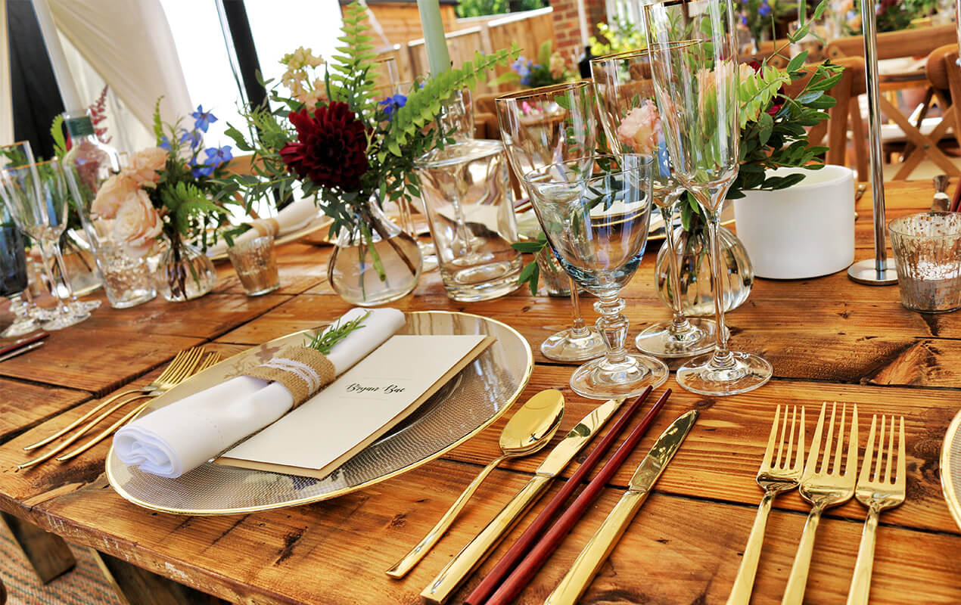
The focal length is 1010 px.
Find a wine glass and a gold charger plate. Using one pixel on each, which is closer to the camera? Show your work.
Wine glass: at (648, 139), depth ≈ 69.7 cm
Gold charger plate: at (372, 461), depth ≈ 62.3 cm
Compare the depths: 62.3 < 69.7
Answer: gold charger plate
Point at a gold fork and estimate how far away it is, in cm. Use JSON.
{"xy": [116, 406], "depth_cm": 84.9}
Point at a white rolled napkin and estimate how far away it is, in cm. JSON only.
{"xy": [234, 406], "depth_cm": 67.2}
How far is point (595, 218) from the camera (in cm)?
64.3
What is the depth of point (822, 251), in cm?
81.3
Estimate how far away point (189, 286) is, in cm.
122.9
